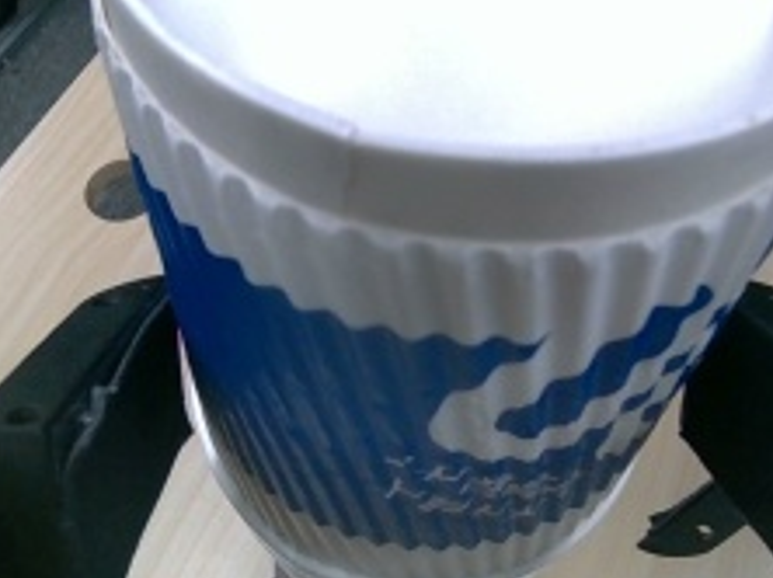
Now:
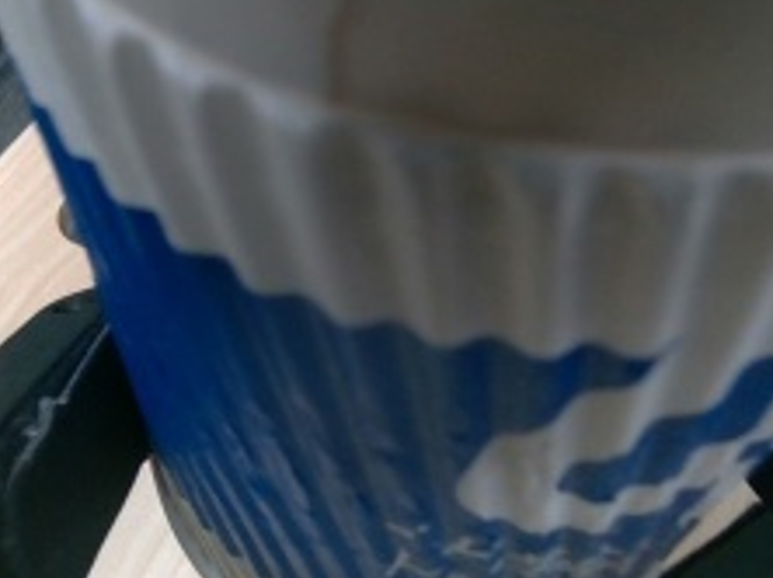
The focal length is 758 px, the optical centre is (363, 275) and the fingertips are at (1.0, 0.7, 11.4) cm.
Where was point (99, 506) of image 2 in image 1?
[142, 491]
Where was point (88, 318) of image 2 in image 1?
[129, 311]
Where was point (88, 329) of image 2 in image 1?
[130, 321]
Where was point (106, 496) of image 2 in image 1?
[147, 481]
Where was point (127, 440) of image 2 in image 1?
[163, 429]
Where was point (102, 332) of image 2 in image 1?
[143, 325]
